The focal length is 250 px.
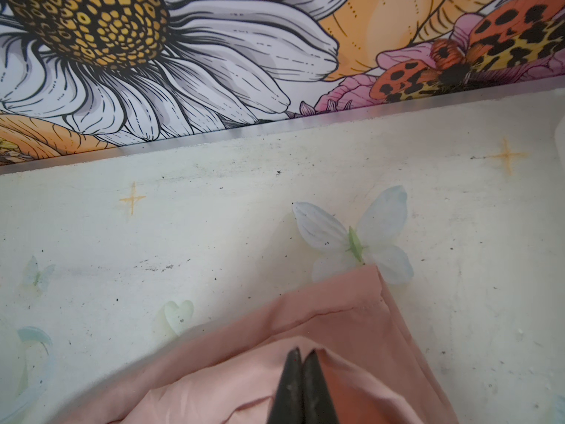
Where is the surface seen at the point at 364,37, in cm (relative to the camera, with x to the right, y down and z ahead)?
(6.0, -11.8, 18.0)

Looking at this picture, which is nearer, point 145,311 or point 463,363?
point 463,363

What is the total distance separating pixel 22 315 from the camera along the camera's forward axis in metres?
0.314

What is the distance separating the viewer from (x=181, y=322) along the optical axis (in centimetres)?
25.7

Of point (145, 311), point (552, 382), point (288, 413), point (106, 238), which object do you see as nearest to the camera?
point (288, 413)

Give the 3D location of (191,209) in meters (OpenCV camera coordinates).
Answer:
(-0.097, -0.002, 0.278)

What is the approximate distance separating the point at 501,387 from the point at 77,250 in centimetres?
43.6

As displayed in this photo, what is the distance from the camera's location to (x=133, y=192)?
30.3 centimetres

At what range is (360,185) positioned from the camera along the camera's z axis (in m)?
0.232

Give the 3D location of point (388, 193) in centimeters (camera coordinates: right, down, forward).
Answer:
(9.8, -1.6, 22.3)

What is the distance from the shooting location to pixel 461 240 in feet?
0.652

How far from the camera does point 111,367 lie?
269mm

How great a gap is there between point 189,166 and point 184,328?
15.9cm

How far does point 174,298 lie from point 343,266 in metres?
0.175

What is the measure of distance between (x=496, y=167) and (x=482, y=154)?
0.050ft

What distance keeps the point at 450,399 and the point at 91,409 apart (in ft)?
1.089

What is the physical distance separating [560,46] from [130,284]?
1.434ft

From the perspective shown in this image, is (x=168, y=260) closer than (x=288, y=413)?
No

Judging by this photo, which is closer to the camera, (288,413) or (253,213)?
(288,413)

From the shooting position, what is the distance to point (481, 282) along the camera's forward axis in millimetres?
189

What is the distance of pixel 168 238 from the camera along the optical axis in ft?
0.914

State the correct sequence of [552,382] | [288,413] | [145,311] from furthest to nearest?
[145,311], [552,382], [288,413]

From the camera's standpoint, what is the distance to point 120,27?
0.181 metres
